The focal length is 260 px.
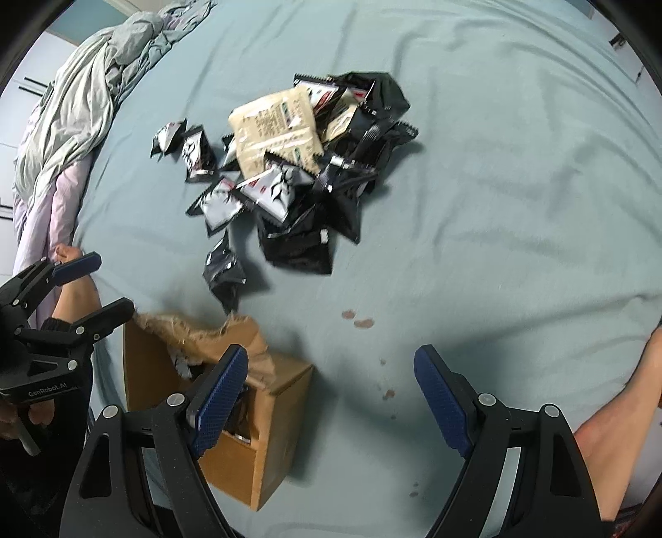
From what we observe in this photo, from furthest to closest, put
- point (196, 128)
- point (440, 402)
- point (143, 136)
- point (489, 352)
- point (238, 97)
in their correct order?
point (143, 136) > point (238, 97) > point (196, 128) > point (489, 352) > point (440, 402)

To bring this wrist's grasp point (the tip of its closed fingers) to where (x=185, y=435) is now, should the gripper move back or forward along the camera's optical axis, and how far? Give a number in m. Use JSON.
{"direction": "back", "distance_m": 0.070}

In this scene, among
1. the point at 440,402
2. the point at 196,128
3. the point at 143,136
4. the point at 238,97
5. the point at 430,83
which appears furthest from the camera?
the point at 143,136

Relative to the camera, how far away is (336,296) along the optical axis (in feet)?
0.60

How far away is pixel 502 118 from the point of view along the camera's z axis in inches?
5.89

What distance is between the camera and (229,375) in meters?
0.09

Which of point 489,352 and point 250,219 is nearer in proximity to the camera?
point 489,352

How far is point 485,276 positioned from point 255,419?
218 mm

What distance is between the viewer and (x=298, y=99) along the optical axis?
0.17 metres

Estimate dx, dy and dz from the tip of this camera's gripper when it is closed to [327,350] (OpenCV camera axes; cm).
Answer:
(-0.3, 1.6, 5.3)

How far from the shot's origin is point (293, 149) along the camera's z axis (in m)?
0.19

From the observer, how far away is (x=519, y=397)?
0.13m

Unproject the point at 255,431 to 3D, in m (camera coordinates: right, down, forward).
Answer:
(-0.069, 0.142, 0.200)

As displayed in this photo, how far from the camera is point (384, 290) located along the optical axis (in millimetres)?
173

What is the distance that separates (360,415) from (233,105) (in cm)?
36.5

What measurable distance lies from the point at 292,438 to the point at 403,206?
197mm

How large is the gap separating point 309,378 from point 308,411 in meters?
0.03

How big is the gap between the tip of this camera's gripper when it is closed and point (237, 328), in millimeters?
62

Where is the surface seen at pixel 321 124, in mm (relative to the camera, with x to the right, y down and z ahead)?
(-8, -130, 193)

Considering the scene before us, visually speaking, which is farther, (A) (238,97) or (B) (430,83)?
(A) (238,97)

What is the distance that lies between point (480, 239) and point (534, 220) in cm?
4.8

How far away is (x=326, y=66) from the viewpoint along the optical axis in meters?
0.22

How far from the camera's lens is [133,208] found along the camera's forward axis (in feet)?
1.04

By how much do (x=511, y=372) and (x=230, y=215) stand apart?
0.818 ft

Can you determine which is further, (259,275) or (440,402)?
(259,275)

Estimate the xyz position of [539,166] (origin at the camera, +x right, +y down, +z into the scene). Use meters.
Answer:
(0.162, -0.086, 0.137)

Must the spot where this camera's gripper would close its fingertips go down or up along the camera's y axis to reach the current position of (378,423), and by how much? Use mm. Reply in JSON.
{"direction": "down", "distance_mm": 73}
